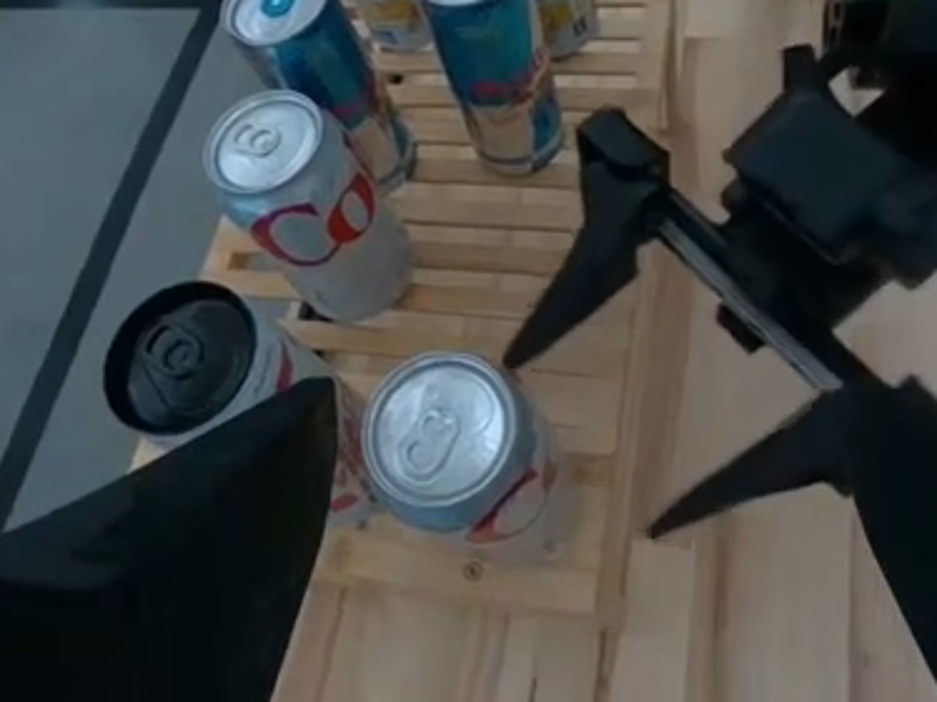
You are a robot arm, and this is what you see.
Operator: The gripper won't move. Which way, right or left in this image, does the blue can near <284, 13> have to travel to get in line with it? Answer in JSON.
Robot: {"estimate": "right"}
Operator: Does the gripper overshoot the blue can near <284, 13> with its fingertips when it advances 40 centimetres in its pointing direction? Answer in JSON.
Robot: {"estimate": true}
Operator: what vertical direction in the picture gets the gripper away from the blue can near <284, 13>, down or up? Answer in JSON.
Robot: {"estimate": "down"}
